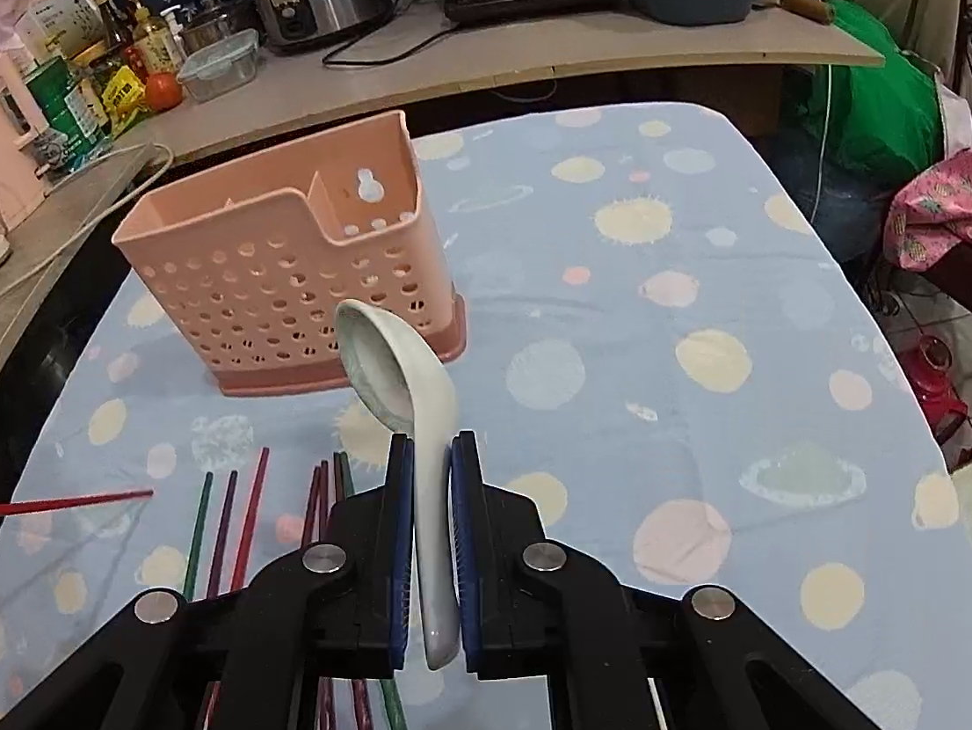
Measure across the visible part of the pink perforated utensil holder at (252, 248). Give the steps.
Physical size ≈ 16.0 cm
Opposite edges: (250, 154), (324, 388)
Size in pixels = √((324 - 250)² + (388 - 154)²) = 245 px
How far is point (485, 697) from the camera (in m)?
0.203
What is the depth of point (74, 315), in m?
0.667
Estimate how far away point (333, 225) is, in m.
0.332
